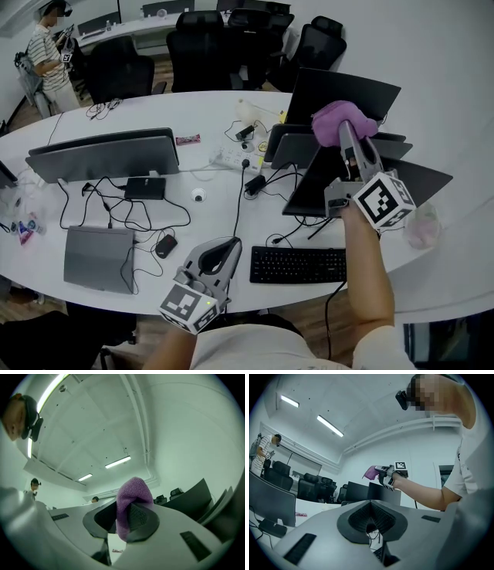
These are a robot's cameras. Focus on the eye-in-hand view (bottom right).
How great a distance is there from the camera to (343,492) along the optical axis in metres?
2.04

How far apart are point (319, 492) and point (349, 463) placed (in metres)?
2.14

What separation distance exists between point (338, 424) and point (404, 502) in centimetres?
361.4

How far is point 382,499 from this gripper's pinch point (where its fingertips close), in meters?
0.38

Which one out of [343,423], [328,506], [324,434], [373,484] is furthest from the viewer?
[324,434]

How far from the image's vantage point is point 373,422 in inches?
71.75

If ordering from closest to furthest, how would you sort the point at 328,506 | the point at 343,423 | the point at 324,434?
the point at 328,506 → the point at 343,423 → the point at 324,434

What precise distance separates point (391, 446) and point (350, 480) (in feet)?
6.87

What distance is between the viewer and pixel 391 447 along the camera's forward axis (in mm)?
1745

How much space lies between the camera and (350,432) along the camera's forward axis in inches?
92.13

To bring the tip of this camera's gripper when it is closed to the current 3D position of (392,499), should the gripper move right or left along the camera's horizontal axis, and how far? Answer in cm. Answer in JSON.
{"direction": "right", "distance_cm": 22.0}

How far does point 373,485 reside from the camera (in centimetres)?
38.5

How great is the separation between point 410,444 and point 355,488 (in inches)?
71.14

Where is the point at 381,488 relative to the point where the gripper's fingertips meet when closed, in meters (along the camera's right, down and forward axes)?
(0.073, 0.078, 0.329)

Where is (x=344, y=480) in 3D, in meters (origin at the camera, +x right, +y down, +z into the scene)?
(-1.324, 0.449, 2.700)

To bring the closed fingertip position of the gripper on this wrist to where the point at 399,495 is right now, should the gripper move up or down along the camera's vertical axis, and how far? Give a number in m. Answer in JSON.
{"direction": "down", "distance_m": 0.260}

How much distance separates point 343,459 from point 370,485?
145.76 inches

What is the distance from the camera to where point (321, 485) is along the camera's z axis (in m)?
1.13

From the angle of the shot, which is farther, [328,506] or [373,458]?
[373,458]

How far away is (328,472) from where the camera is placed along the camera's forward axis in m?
2.89

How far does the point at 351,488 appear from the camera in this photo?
0.66m

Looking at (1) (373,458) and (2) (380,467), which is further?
(1) (373,458)

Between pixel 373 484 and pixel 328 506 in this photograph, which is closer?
pixel 373 484

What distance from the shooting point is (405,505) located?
3.308ft

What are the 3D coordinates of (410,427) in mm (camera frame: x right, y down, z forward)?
(1094, -1205, 1156)

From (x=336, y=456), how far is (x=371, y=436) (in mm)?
2501

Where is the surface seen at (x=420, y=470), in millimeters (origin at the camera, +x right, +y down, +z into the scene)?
(1107, -29, 1043)
